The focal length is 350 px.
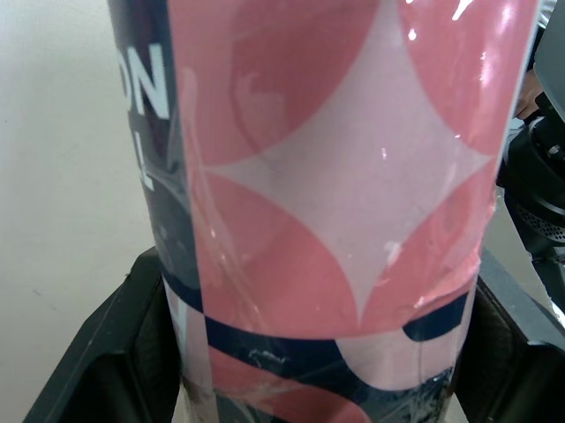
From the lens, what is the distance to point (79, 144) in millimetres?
143

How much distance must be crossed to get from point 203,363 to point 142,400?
13mm

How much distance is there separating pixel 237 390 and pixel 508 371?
4.7 cm

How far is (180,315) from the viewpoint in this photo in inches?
2.41

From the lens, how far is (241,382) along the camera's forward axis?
0.059 meters

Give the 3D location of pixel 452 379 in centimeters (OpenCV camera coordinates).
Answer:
(3.2, 3.2, 6.6)

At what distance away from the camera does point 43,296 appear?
108mm

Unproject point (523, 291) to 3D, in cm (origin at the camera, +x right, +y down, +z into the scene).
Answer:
(4.5, 1.5, 6.4)

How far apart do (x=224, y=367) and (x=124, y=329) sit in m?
0.019

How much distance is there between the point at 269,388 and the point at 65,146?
13.2 centimetres

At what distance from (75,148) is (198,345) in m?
0.118

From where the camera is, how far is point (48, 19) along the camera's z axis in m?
0.179

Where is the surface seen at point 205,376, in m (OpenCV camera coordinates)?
(-0.014, 0.030, 0.062)

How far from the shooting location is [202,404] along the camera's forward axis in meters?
0.065

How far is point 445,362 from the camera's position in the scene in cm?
6.3

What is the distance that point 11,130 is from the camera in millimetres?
141

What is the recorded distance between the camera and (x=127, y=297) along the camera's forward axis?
2.54 inches
